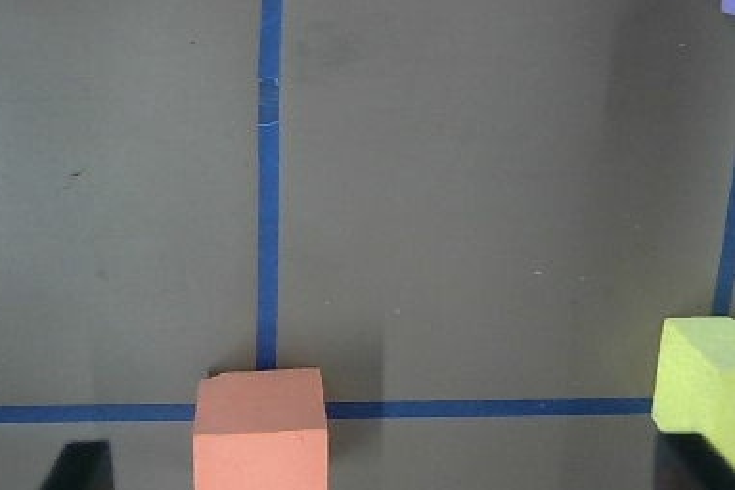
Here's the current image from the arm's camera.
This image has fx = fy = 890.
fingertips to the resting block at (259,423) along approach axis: 23.9 cm
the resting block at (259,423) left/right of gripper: left
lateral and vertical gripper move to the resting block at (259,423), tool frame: left 3.8 cm, down 9.9 cm
